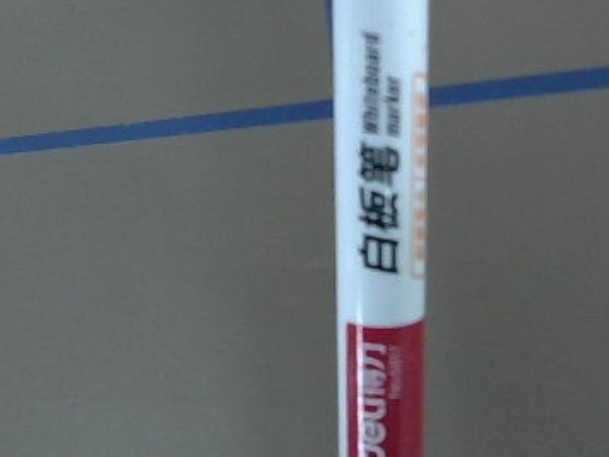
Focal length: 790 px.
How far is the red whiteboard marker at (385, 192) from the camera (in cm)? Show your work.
True size ≈ 1.5 cm
Edge pixels: (336, 192), (425, 192)
Size in the image = 425 - 336 = 89 px
Distance from the camera = focal length · true size / size in the image = 790 · 1.5 / 89 = 13.3 cm
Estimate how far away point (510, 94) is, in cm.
38.2
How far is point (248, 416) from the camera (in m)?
0.445
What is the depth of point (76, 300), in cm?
48.2
